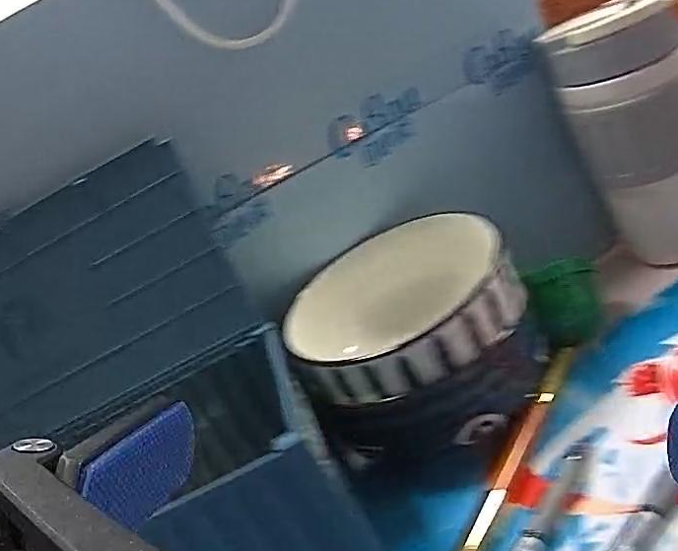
storage box (x, y) = column 78, row 282
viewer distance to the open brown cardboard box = can't see any open brown cardboard box
tumbler position in the image = column 634, row 126
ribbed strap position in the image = not in this picture
